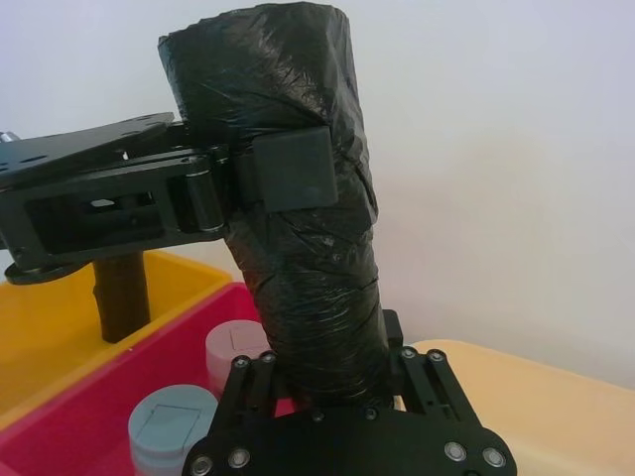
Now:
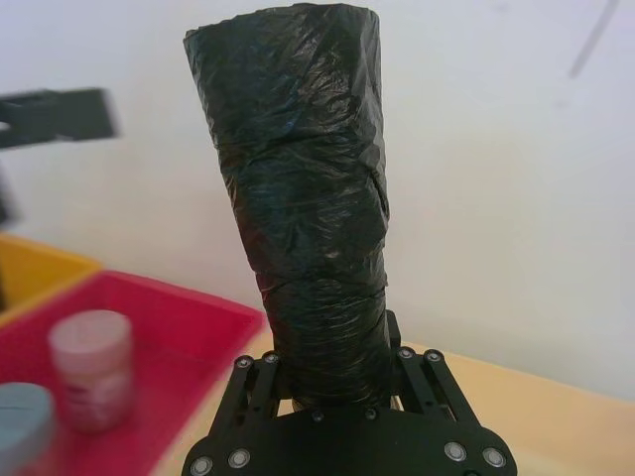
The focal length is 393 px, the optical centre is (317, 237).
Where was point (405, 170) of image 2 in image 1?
[546, 180]
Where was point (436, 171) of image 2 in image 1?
[583, 180]
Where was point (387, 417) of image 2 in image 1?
on the gripper
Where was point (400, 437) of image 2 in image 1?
on the gripper
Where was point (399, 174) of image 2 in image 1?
[539, 184]
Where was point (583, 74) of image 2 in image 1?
out of view
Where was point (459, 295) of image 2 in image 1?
[611, 318]
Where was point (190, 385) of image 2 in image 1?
hidden
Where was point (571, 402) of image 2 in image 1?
out of view
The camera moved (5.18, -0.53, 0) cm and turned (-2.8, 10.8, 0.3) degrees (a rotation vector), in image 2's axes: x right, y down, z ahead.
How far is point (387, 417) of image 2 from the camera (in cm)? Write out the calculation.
In image 1: it moves with the camera, so can't triangulate
Estimated depth ≈ 11.0 cm
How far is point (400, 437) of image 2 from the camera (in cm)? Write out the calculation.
In image 1: it moves with the camera, so can't triangulate
Estimated depth ≈ 10.3 cm
